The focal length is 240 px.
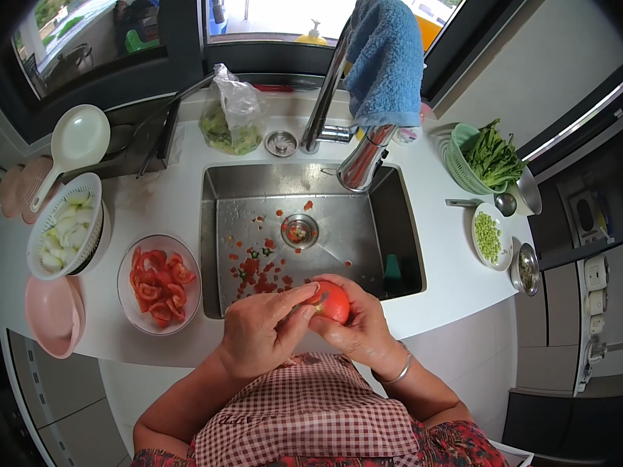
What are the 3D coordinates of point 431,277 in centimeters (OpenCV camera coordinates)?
(31.6, 11.5, 56.7)

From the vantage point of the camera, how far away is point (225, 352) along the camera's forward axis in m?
0.259

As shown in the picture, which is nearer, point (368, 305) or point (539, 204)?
point (368, 305)

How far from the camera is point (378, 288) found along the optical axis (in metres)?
0.797

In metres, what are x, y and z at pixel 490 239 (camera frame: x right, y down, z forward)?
(0.609, 0.019, 0.650)

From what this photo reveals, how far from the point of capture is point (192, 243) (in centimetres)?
49.6

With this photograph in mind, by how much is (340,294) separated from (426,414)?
0.268 meters

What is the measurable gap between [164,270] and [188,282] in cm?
6.3

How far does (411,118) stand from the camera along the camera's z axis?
0.194 m

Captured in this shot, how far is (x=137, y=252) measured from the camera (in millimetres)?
426

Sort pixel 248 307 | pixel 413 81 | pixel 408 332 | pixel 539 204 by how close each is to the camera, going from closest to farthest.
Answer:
pixel 413 81 → pixel 248 307 → pixel 408 332 → pixel 539 204

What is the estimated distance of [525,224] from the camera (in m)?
0.754

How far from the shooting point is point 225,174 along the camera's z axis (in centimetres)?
81.1

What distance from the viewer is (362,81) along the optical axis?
22.4 centimetres

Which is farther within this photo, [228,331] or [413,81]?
[228,331]

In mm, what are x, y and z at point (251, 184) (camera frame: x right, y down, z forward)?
(-212, -173, 817)

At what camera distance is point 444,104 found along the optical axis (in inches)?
24.47

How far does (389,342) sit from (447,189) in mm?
596

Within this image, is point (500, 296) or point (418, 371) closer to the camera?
point (418, 371)

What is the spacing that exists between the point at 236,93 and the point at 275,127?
25.8 cm

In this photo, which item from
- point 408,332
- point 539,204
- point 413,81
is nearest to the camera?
point 413,81

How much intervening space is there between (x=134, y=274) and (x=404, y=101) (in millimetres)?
582

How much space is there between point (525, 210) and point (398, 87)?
895mm
